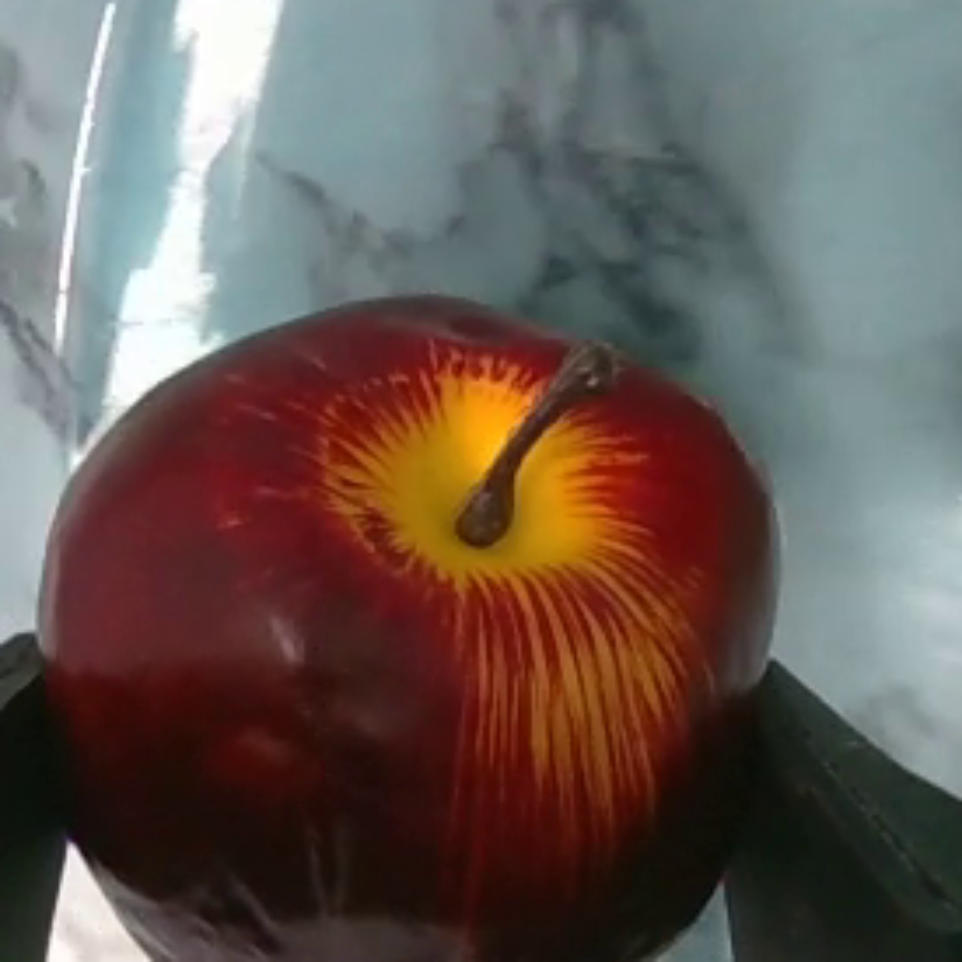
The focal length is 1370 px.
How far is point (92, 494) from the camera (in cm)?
12.2
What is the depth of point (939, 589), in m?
0.176
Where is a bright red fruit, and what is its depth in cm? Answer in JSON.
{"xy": [411, 736], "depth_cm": 10.5}
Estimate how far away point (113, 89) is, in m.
0.183
